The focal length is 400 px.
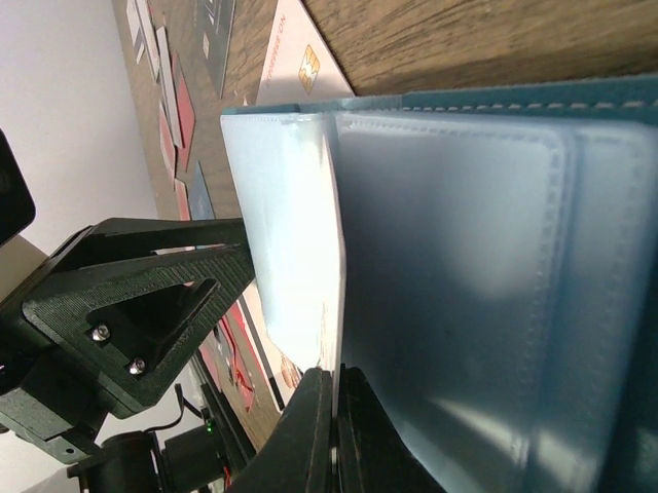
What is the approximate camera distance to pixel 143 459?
0.416 meters

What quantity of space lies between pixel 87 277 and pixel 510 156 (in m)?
0.153

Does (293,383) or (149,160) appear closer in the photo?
(293,383)

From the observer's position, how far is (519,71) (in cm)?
6.1

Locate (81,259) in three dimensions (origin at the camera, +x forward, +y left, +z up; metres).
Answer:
(0.179, 0.111, -0.006)

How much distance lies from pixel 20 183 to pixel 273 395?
0.525 ft

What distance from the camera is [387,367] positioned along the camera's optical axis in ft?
0.298

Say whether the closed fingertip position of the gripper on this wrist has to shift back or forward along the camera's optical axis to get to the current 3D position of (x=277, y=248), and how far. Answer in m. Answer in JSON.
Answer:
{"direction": "forward", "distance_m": 0.041}

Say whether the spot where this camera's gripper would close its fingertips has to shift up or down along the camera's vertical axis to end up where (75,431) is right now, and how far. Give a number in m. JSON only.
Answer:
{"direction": "down", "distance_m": 0.038}

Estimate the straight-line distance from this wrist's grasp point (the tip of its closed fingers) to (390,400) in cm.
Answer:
1.3

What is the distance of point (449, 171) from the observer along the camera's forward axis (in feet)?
0.199

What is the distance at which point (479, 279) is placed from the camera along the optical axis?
0.060 meters

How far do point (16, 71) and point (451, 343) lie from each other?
73.1 cm

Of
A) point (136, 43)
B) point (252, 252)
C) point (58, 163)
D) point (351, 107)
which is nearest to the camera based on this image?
point (351, 107)

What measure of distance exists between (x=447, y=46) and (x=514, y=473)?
0.239ft

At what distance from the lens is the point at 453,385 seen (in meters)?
0.071

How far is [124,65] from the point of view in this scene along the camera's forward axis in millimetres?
622

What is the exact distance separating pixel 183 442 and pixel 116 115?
19.59 inches

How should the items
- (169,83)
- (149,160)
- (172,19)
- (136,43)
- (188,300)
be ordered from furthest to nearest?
(149,160)
(136,43)
(169,83)
(172,19)
(188,300)

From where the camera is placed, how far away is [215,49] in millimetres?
189

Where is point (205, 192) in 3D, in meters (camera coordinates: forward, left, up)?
(0.281, 0.085, 0.038)

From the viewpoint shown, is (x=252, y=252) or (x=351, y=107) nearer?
(x=351, y=107)

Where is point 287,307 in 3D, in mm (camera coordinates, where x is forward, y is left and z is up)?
(146, 14, -22)

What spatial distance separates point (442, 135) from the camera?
0.199ft

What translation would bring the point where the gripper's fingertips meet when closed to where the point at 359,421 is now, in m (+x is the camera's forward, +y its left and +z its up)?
(-0.028, -0.004, 0.005)

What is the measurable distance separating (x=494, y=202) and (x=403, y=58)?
4.3 cm
